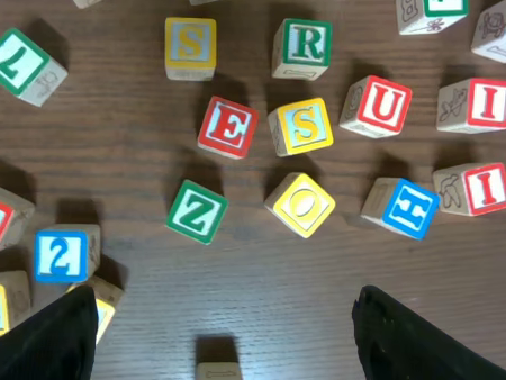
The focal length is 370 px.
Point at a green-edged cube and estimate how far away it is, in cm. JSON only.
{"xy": [199, 207], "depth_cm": 21.8}
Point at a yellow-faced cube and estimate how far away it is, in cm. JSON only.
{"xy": [301, 204], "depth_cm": 22.3}
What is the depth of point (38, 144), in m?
0.238
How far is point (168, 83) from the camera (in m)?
0.245
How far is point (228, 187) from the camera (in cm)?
24.9
